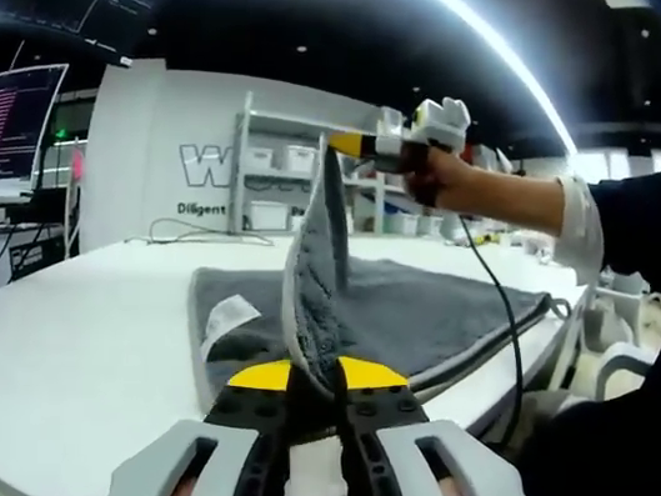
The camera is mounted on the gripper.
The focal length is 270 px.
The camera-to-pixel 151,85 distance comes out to 188 cm.
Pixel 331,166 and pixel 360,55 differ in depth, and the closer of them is pixel 331,166.
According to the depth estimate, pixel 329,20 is 180 cm from the camera.
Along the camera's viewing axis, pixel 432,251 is 90 cm out.
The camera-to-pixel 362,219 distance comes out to 344 cm.
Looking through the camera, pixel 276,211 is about 258 cm away.
